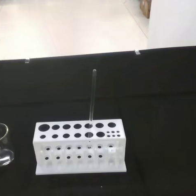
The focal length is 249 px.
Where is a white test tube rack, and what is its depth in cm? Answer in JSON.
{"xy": [80, 146], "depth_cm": 62.2}
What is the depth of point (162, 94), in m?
0.879
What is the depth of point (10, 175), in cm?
64.4
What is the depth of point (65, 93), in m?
0.915
